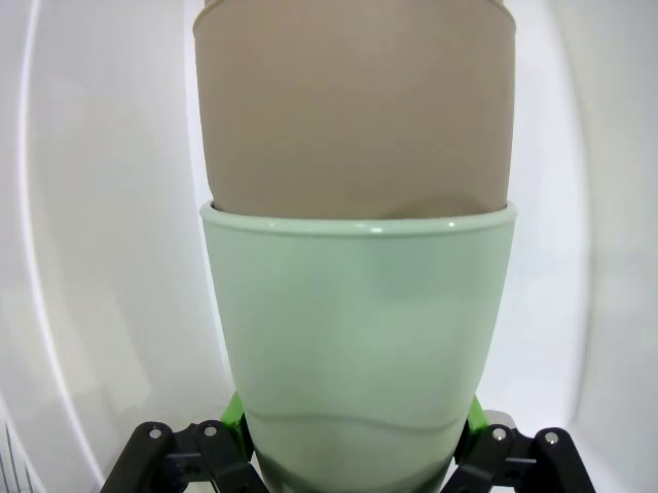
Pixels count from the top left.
viewer distance to the spot at pixel column 166, row 460: 8 cm
the spot at pixel column 503, row 442 depth from viewpoint: 8 cm
depth to the spot at pixel column 509, row 476: 8 cm
the spot at pixel column 132, row 464 distance from lens: 7 cm
